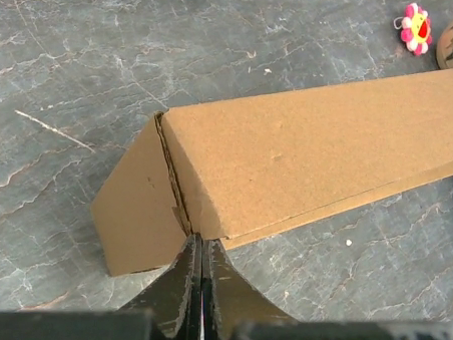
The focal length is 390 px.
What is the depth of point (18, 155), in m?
0.302
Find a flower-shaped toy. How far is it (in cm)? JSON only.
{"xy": [416, 35], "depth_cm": 52.3}
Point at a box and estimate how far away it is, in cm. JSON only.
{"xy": [240, 171], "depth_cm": 15.2}
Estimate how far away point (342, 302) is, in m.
0.398
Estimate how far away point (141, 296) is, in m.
0.089
